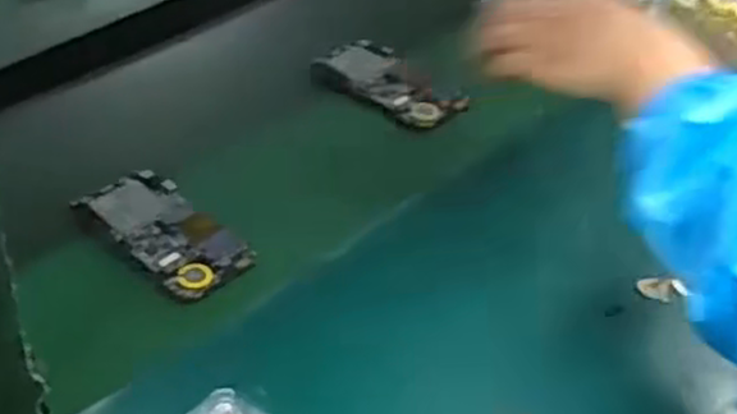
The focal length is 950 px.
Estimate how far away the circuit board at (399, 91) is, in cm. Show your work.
Opposite edges: (329, 53), (454, 116)
Physical size ≈ 11.7 cm
Size in pixels = sqrt((454 - 329)^2 + (116 - 53)^2) = 140 px
Distance from the camera = focal length * physical size / size in pixels = 950 * 11.7 / 140 = 79.4 cm
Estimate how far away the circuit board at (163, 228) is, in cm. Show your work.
Opposite edges: (108, 184), (222, 286)
Physical size ≈ 10.4 cm
Size in pixels = sqrt((222 - 108)^2 + (286 - 184)^2) = 153 px
Distance from the camera = focal length * physical size / size in pixels = 950 * 10.4 / 153 = 64.6 cm
